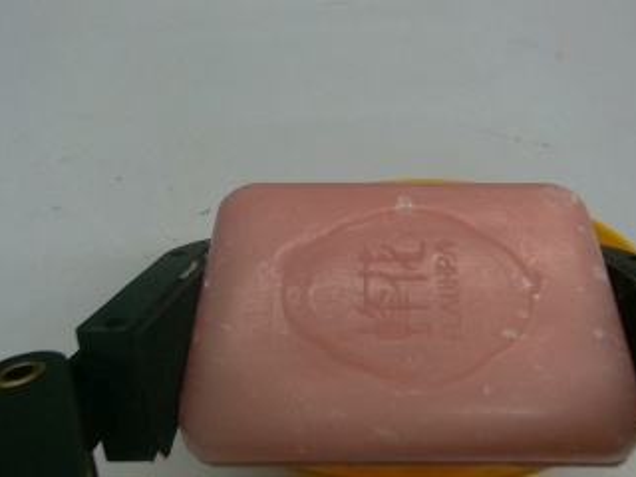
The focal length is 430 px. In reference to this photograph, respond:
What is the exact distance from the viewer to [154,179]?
0.641 feet

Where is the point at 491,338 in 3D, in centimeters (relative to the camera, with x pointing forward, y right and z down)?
(6.8, 2.8, 1.6)

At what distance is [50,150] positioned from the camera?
20.6 centimetres

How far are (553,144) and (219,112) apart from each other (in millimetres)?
162

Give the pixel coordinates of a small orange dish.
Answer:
(617, 237)

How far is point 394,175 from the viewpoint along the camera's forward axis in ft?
0.628

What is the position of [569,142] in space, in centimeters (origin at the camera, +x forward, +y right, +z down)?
(19.7, 12.1, -4.7)

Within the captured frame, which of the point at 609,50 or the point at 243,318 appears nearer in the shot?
the point at 243,318

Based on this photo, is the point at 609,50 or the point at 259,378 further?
the point at 609,50

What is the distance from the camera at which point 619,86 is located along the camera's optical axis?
0.214 metres

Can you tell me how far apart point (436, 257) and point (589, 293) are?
27 millimetres

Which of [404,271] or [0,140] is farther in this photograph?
[0,140]

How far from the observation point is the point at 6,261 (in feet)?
0.586

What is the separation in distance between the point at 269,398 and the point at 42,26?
272 millimetres

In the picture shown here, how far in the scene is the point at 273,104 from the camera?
21.6 centimetres

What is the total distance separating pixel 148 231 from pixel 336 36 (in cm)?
14.7

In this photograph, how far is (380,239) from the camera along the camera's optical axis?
3.04 inches

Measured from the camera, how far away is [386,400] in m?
0.065
